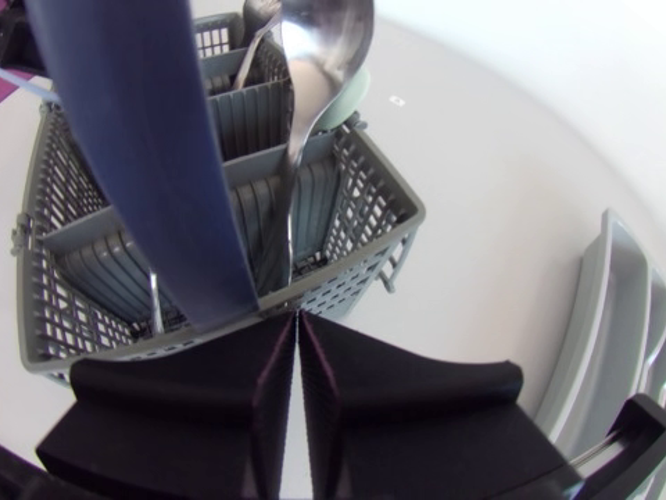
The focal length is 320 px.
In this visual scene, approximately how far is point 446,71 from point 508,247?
1.030 feet

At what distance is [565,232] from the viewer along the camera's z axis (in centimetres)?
28.2

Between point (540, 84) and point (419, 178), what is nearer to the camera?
point (419, 178)

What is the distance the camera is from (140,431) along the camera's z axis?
0.038 meters

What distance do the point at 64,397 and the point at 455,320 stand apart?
0.946 ft

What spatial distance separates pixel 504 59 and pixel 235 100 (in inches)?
20.17

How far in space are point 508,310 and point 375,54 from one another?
388 millimetres

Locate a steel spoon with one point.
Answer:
[321,50]

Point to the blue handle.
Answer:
(147, 139)

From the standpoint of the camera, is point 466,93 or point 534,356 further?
point 466,93

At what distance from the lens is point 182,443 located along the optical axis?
0.039 metres

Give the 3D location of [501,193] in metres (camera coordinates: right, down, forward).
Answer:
(0.176, -0.055, 0.291)

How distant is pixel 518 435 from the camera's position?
0.138ft

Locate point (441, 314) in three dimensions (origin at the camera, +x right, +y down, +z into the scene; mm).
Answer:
(80, 47, 218)

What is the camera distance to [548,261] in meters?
0.258

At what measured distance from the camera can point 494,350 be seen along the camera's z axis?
0.685 ft

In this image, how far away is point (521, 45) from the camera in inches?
15.19

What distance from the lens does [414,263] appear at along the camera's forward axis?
23.5 centimetres
